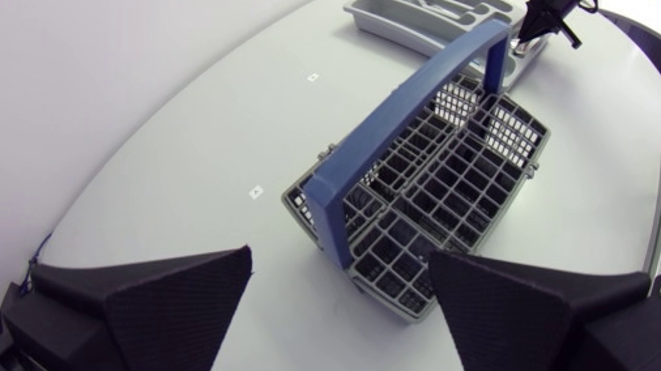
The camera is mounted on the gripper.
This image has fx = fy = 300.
Q: Tell me whether the basket near column 461, row 162 is closer to the camera than the spot at column 369, row 73.
(a) No
(b) Yes
A: (b)
Q: What's the depth of the spot at column 288, row 315 in this frame?
(a) 6 in
(b) 12 in
A: (b)
Q: How much distance separates the camera from the spot at column 163, row 210?
(a) 17 in
(b) 31 in
A: (a)
Q: Given the spot at column 472, row 229 and the spot at column 156, row 234, return the one farther from the camera.
(a) the spot at column 156, row 234
(b) the spot at column 472, row 229
A: (a)
